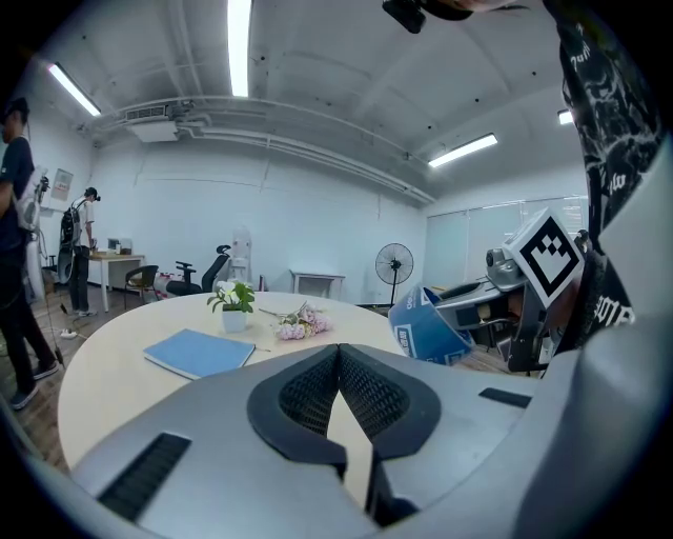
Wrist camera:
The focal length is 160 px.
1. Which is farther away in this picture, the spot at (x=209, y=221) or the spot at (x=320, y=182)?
It would be the spot at (x=320, y=182).
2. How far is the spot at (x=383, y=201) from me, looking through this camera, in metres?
It's about 3.61 meters away.
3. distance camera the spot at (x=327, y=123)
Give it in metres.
About 2.41 meters.
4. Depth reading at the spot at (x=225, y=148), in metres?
The camera is 2.21 meters from the spot at (x=225, y=148).
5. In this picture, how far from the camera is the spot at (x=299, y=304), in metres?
0.75 meters.
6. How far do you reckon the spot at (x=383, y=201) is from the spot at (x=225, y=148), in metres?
Close to 3.57 meters.
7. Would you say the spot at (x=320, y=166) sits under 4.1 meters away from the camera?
yes
